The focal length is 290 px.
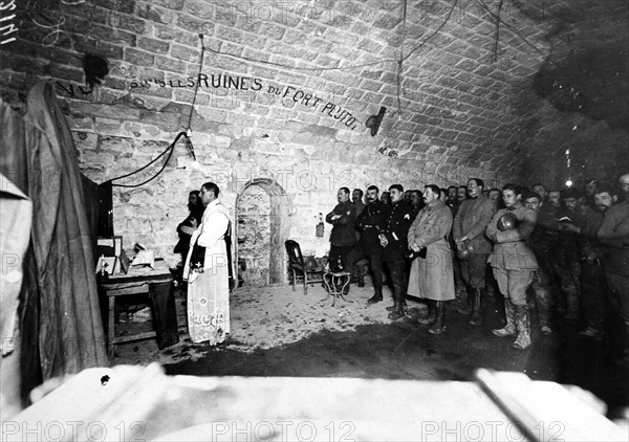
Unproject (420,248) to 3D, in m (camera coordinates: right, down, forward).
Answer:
(1.50, 0.39, 4.07)

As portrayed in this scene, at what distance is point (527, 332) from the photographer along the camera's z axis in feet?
11.4

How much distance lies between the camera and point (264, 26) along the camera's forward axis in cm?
411

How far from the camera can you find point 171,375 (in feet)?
9.18

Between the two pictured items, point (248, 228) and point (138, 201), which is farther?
point (248, 228)

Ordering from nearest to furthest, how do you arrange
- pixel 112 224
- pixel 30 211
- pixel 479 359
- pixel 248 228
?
pixel 30 211 → pixel 479 359 → pixel 112 224 → pixel 248 228

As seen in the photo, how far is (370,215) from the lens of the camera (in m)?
5.45

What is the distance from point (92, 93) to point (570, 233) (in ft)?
24.4

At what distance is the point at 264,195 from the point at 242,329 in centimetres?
339

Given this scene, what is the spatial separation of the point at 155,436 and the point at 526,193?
467 cm

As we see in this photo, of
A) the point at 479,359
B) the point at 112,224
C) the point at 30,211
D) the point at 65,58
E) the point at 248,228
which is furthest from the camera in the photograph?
the point at 248,228

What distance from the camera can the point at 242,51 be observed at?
4414 mm

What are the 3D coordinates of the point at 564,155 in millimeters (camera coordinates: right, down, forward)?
(7618, -1996, 8805)

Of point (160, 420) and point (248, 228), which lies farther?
point (248, 228)

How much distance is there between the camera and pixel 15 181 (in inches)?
79.7

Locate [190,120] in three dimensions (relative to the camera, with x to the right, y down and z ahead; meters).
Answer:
(-2.27, -1.83, 5.28)

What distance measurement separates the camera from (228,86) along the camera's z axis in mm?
4887

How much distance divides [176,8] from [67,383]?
4273mm

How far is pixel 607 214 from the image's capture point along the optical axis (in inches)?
139

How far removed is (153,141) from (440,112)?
602 centimetres

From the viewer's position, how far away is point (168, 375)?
2.79 metres

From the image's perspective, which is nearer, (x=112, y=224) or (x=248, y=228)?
(x=112, y=224)

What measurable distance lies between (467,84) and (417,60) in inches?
60.5
